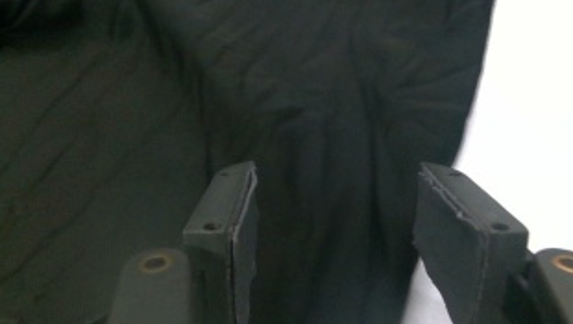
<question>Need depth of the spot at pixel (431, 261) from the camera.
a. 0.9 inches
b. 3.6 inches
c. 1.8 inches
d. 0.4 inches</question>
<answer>b</answer>
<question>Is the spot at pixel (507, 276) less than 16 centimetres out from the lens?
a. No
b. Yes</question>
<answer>b</answer>
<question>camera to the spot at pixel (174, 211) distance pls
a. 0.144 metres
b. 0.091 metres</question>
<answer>a</answer>
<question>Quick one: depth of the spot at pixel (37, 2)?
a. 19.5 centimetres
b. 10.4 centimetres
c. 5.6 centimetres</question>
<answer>a</answer>
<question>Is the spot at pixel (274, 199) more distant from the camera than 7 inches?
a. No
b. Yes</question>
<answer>a</answer>
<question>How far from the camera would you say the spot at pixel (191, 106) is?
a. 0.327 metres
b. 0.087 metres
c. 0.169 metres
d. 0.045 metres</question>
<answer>c</answer>
